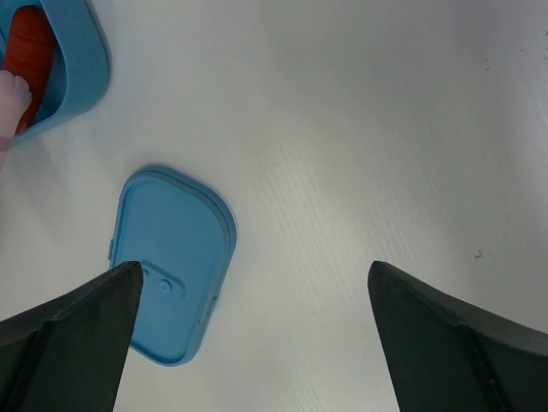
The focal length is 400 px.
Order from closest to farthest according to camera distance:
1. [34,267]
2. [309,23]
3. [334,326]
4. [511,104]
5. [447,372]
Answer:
[447,372]
[511,104]
[309,23]
[334,326]
[34,267]

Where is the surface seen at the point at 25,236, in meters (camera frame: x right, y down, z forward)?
(-0.246, 0.030, 0.385)

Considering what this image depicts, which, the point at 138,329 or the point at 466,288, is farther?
the point at 138,329

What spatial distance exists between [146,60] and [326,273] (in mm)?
192

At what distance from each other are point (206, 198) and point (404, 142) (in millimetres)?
137

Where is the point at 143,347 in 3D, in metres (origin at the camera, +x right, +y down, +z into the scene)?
(-0.123, 0.133, 0.368)

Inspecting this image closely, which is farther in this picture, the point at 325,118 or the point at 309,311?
the point at 309,311

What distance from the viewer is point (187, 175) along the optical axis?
29.2 centimetres

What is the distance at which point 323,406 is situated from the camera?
1.058 ft

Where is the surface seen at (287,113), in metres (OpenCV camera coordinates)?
(0.008, -0.057, 0.250)

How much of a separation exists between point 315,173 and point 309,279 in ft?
0.258

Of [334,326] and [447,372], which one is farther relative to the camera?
[334,326]

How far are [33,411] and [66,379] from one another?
1.3 centimetres

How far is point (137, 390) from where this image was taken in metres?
0.407

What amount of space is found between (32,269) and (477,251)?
1.325 ft

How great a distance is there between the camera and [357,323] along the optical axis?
0.284 meters

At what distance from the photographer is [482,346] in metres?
0.076

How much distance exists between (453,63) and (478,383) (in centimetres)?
18.0

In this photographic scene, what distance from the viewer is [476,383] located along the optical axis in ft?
0.254

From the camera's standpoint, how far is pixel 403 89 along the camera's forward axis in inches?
8.79

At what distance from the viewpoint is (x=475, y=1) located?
199mm

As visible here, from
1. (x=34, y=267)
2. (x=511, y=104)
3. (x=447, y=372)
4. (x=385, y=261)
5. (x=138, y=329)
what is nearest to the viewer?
(x=447, y=372)

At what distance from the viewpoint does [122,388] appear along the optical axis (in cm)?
41.5
